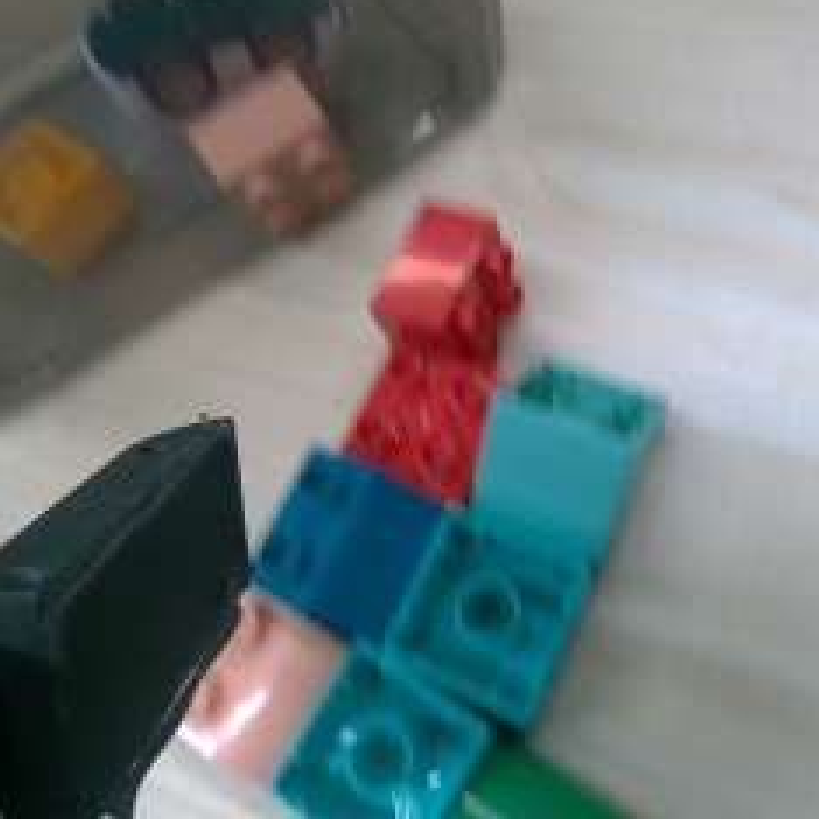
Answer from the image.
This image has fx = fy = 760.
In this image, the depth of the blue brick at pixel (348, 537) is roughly 0.15 m.
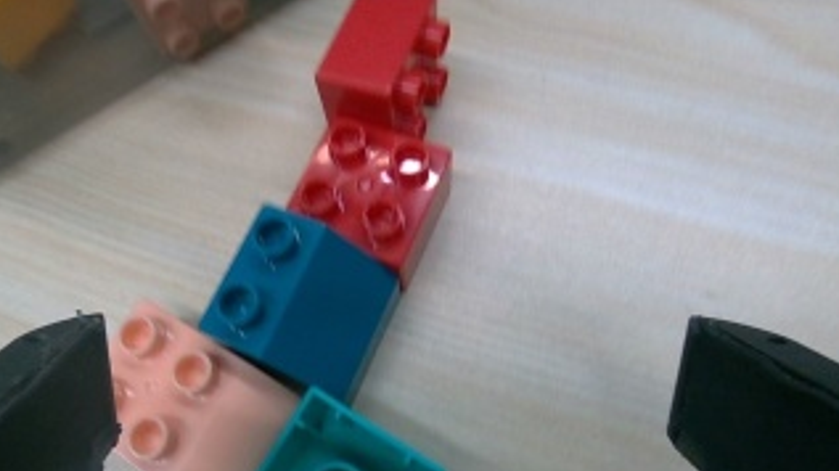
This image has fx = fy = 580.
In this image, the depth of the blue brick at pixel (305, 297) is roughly 0.12 m.
